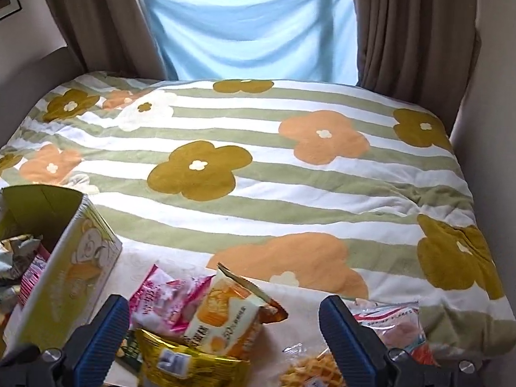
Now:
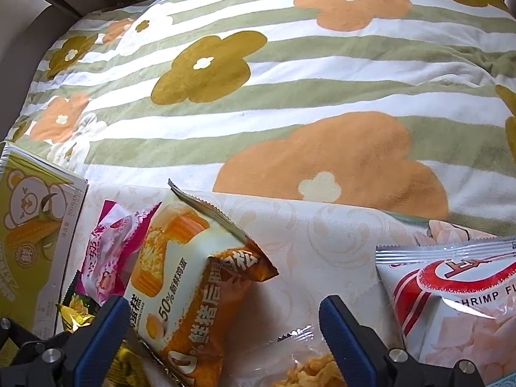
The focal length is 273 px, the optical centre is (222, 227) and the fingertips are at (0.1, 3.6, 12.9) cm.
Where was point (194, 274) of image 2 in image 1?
[251, 314]
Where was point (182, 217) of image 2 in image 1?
[235, 286]
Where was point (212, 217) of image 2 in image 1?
[248, 288]
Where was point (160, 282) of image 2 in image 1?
[226, 318]
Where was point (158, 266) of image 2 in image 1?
[223, 310]
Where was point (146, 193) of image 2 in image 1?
[183, 265]
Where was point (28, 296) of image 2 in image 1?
[67, 321]
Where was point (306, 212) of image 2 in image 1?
[293, 291]
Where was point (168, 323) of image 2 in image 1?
[230, 340]
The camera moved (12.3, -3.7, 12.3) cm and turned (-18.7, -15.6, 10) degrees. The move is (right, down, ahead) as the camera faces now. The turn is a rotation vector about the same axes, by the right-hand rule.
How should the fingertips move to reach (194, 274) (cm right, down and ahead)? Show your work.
Match in image 1: (251, 314)
Lens distortion: small
Without the rotation = (251, 314) rotated by (18.7, 15.6, -10) degrees = (335, 212)
Disparity in x = 335 - 194 = 141 px
Pixels from centre = 335 - 222 = 113 px
Depth = (focal length * move right - pixels from centre * move ahead) / disparity = (273 * 12.3 - 113 * 12.3) / 141 = (3357.9 - 1389.9) / 141 = 1968 / 141 = 14.0 cm
Right of the camera = (x - centre x) * depth / focal length = (194 - 222) * 14.0 / 273 = -1.4 cm
Down from the camera = (y - centre y) * depth / focal length = (274 - 227) * 14.0 / 273 = 2.4 cm
From the fingertips = (right, down, depth) - fingertips = (-1.4, 2.4, 14.0) - (0.1, 3.6, 12.9) = (-1.5, -1.2, 1.1) cm
Is that point where the fingertips would close? maybe
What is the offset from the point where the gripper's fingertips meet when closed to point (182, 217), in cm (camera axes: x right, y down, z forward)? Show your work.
Match in image 1: (235, 286)
Lens distortion: small
Without the rotation = (235, 286) rotated by (18.7, 15.6, -10) degrees = (315, 186)
Disparity in x = 315 - 182 = 133 px
Pixels from centre = 315 - 222 = 93 px
Depth = (focal length * move right - pixels from centre * move ahead) / disparity = (273 * 12.3 - 93 * 12.3) / 133 = (3357.9 - 1143.9) / 133 = 2214 / 133 = 16.6 cm
Right of the camera = (x - centre x) * depth / focal length = (182 - 222) * 16.6 / 273 = -2.4 cm
Down from the camera = (y - centre y) * depth / focal length = (217 - 227) * 16.6 / 273 = -0.6 cm
From the fingertips = (right, down, depth) - fingertips = (-2.4, -0.6, 16.6) - (0.1, 3.6, 12.9) = (-2.5, -4.2, 3.7) cm
Is that point where the fingertips would close? no
